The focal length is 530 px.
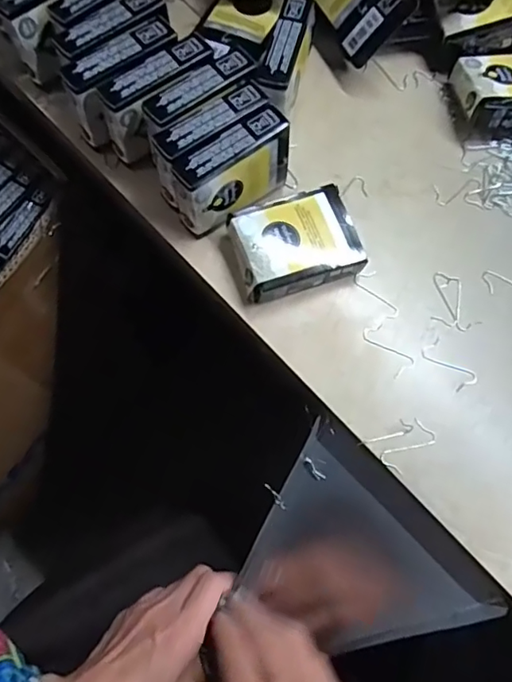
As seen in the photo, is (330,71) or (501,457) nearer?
(501,457)

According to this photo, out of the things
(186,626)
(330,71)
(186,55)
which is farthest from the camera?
(330,71)

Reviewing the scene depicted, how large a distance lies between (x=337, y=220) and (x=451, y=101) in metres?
0.149

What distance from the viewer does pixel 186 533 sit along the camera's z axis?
478mm

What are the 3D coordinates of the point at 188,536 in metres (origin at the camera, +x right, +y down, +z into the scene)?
(-0.060, 0.175, 0.478)

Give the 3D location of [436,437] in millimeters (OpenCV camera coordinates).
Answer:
(107, 57, 315)

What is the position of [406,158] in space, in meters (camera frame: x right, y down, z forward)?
(0.105, -0.128, 0.374)

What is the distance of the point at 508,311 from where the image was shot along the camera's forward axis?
34.3cm

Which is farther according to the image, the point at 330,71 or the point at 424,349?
the point at 330,71

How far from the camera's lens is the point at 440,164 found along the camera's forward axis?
1.229 ft

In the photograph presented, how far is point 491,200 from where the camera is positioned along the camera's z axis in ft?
1.205

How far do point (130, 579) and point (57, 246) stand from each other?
0.937 ft

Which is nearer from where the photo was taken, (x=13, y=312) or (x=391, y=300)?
(x=391, y=300)

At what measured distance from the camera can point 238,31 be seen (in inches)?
14.45

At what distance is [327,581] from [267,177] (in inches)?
10.99

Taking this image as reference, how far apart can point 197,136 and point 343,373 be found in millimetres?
162

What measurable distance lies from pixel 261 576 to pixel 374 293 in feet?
0.705

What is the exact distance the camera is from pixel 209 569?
379 millimetres

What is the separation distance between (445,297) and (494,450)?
9.8 centimetres

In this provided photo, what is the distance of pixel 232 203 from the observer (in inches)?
12.92

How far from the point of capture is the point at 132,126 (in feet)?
1.054

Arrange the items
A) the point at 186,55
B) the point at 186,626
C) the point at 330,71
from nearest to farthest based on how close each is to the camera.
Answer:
1. the point at 186,55
2. the point at 186,626
3. the point at 330,71

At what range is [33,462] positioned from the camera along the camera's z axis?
63.1 centimetres
